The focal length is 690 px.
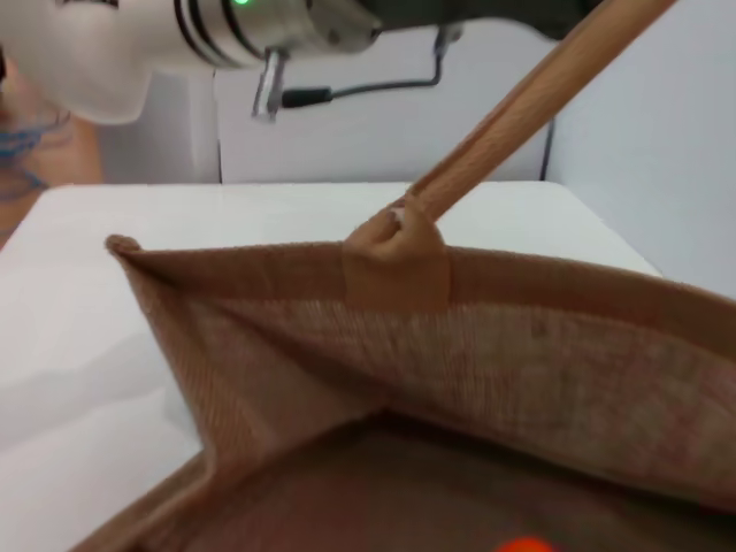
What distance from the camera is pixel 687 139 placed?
591mm

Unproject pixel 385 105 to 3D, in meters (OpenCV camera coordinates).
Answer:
(0.011, -0.192, 0.777)

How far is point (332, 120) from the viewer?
30.69 inches

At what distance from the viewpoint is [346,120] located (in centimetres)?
78.1

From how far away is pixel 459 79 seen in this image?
773 millimetres

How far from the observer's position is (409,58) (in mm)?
757

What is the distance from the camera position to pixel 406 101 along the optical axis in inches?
30.59

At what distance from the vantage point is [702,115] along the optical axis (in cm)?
57.0

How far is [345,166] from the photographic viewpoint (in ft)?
2.650

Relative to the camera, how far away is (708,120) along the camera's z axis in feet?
1.846

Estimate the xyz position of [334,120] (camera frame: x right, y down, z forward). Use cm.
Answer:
(-4.7, -17.6, 78.0)
